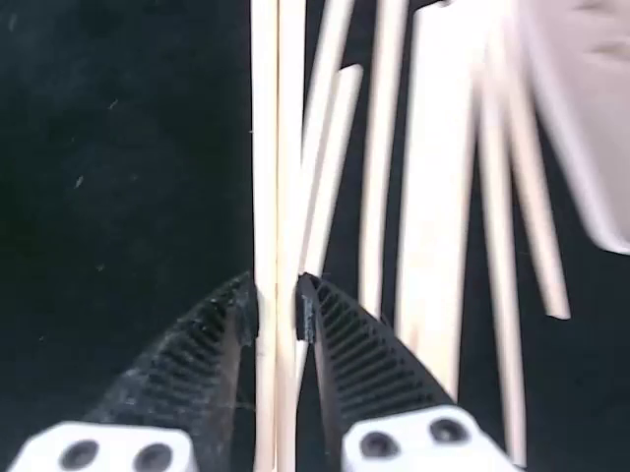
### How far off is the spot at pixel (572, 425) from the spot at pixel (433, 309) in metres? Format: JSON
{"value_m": 0.081}

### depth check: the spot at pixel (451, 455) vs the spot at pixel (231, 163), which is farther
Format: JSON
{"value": "spot at pixel (231, 163)"}

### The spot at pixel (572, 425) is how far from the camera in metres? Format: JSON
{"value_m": 0.192}

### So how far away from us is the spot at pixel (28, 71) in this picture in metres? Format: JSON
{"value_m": 0.162}

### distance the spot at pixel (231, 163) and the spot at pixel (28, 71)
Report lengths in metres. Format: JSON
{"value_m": 0.080}

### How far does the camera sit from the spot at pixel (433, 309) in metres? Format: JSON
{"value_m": 0.183}

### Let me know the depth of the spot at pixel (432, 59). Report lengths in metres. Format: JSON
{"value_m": 0.179}

